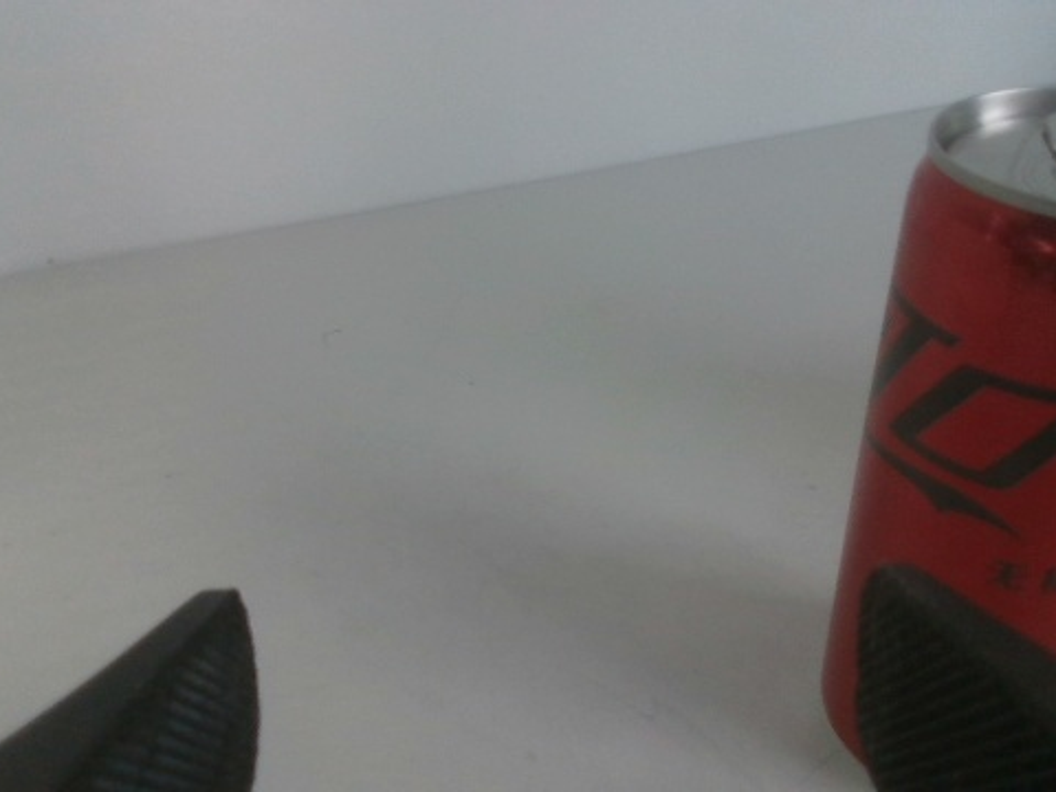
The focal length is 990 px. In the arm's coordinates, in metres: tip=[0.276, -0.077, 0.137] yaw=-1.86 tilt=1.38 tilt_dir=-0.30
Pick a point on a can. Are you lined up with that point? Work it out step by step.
Can: pixel (1035, 397)
Spot straight below the gripper: below the image
Gap right in the image ≈ 0.078 m
Gap up in the image ≈ 0.050 m
Image right, in the arm's axes = (cos(yaw), sin(yaw)) = (cos(-1.86), sin(-1.86)) = (-0.285, -0.958)
Image up, in the arm's axes = (-sin(yaw), cos(yaw)) = (0.958, -0.285)
Move = gap right × image right + gap up × image up = 0.078 × (-0.285, -0.958) + 0.050 × (0.958, -0.285) = (0.026, -0.089) m
Goal = tip + move = (0.276, -0.077) + (0.026, -0.089) = (0.302, -0.166) m
Distance to move = √(0.026² + (-0.089)²) = 0.093 m
Lined up (within 0.02 m)? 0.093 ≥ 0.02, so no
